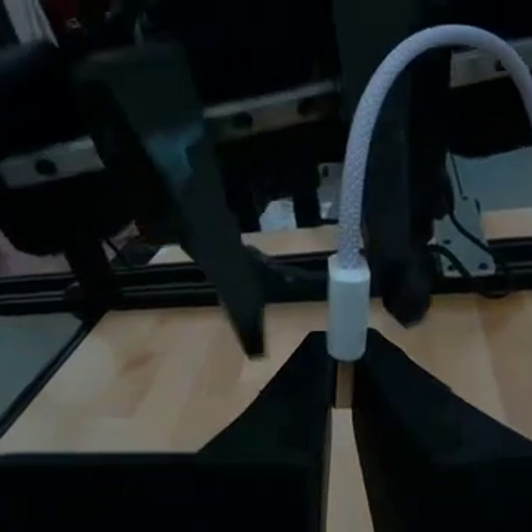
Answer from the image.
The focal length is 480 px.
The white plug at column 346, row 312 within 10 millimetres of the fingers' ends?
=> No
